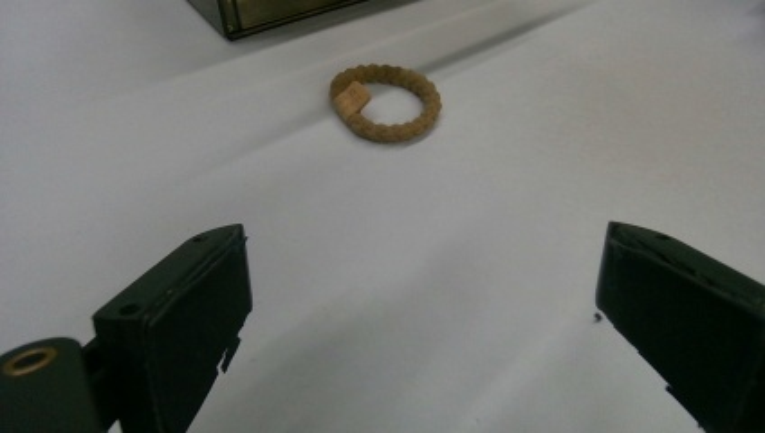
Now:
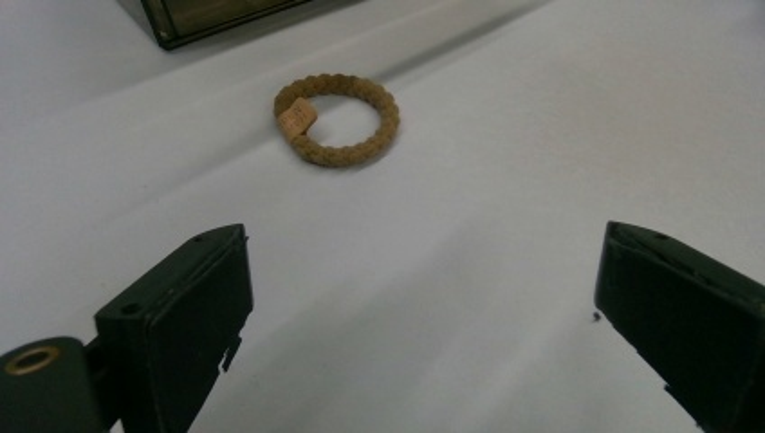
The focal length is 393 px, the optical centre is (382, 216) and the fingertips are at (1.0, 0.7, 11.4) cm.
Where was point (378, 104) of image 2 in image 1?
[422, 92]
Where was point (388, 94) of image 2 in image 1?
[431, 83]
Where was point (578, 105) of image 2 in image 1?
[596, 101]
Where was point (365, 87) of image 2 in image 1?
[410, 76]
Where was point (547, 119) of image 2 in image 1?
[569, 112]
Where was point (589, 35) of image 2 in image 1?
[605, 42]
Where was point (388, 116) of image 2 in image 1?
[432, 101]
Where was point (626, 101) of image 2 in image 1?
[640, 99]
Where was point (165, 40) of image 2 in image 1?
[230, 32]
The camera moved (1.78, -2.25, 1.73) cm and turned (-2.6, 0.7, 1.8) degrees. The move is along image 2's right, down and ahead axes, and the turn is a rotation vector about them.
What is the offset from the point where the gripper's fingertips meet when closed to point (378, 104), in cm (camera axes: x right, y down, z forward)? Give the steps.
Match in image 1: (422, 92)
Lens distortion: small
Corrected for the turn = (422, 92) rotated by (2.6, -0.7, -1.8) degrees = (413, 71)
Parallax in x = 413 - 378 = 35 px
Pixels from centre = 413 - 382 = 31 px
Depth = (focal length × move right - pixels from centre × move ahead) / parallax = (393 × 1.78 - 31 × 1.73) / 35 = (699.54 - 53.63) / 35 = 645.91 / 35 = 18.5 cm
Right of the camera = (x - centre x) × depth / focal length = (378 - 382) × 18.5 / 393 = -0.2 cm
Down from the camera = (y - centre y) × depth / focal length = (104 - 216) × 18.5 / 393 = -5.3 cm
From the fingertips = (right, down, depth) - fingertips = (-0.2, -5.3, 18.5) - (1.0, 0.7, 11.4) = (-1.2, -6.0, 7.1) cm
Between the fingers? no
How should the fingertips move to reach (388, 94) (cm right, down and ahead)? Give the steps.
Match in image 1: (431, 83)
Lens distortion: small
Corrected for the turn = (431, 83) rotated by (2.6, -0.7, -1.8) degrees = (422, 62)
Parallax in x = 422 - 388 = 34 px
Pixels from centre = 422 - 382 = 40 px
Depth = (focal length × move right - pixels from centre × move ahead) / parallax = (393 × 1.78 - 40 × 1.73) / 34 = (699.54 - 69.2) / 34 = 630.34 / 34 = 18.5 cm
Right of the camera = (x - centre x) × depth / focal length = (388 - 382) × 18.5 / 393 = 0.3 cm
Down from the camera = (y - centre y) × depth / focal length = (94 - 216) × 18.5 / 393 = -5.7 cm
From the fingertips = (right, down, depth) - fingertips = (0.3, -5.7, 18.5) - (1.0, 0.7, 11.4) = (-0.7, -6.4, 7.1) cm
Between the fingers? no
